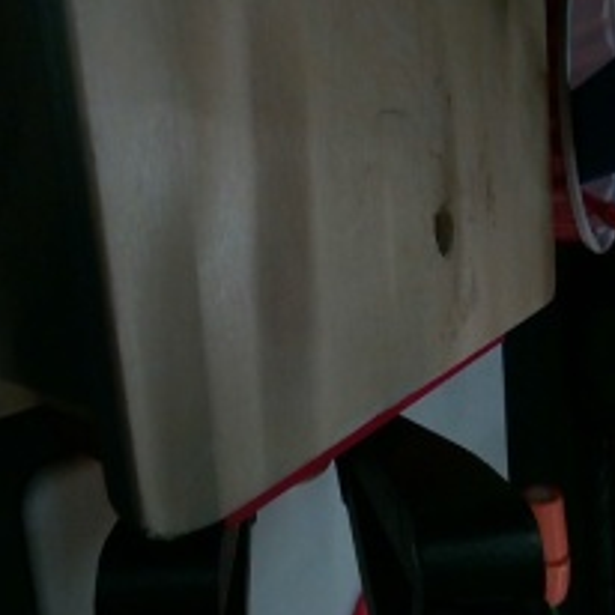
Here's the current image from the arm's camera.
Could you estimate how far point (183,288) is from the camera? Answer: It's roughly 6.1 centimetres from the lens.
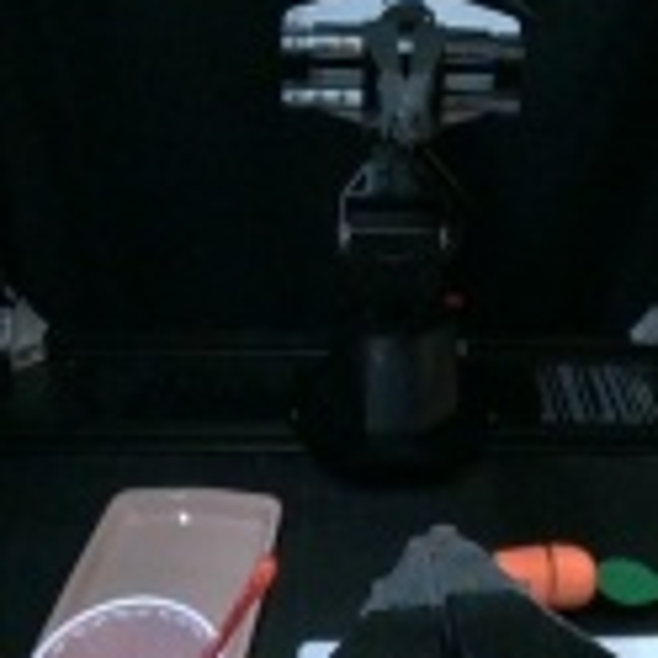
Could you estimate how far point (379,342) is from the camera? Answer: It's roughly 61.6 centimetres from the lens.
